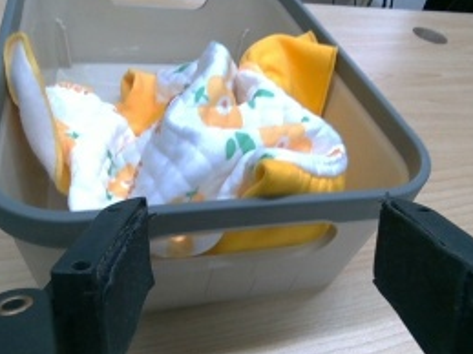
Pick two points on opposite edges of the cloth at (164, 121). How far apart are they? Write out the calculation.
True size ≈ 13.7 cm
Edge pixels: (22, 121), (324, 121)
Size in pixels = 324 − 22 = 302 px
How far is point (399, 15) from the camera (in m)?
0.57
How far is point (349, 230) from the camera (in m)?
0.18
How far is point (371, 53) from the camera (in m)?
0.47
